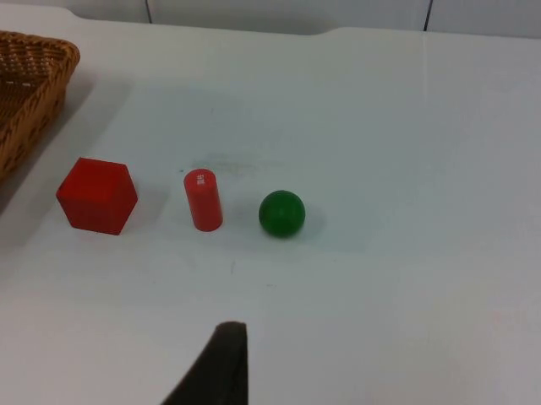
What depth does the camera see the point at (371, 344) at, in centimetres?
Approx. 41.2 centimetres
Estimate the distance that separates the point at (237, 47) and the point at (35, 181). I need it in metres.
Approx. 0.316 metres
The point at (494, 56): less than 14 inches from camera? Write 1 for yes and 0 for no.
0
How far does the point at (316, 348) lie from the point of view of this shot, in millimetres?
Approx. 411 millimetres
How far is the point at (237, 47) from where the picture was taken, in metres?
Approx. 0.692 metres
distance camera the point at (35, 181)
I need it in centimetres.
Approx. 53.4 centimetres
